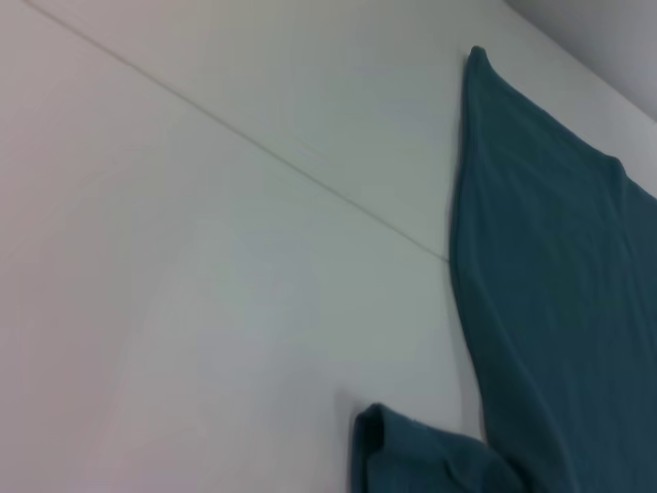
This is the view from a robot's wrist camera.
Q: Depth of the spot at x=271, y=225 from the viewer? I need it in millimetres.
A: Looks like 280mm.
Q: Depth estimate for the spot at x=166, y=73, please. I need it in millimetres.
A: 304mm or so.
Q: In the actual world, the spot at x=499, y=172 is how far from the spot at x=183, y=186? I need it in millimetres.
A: About 264mm, straight-line.
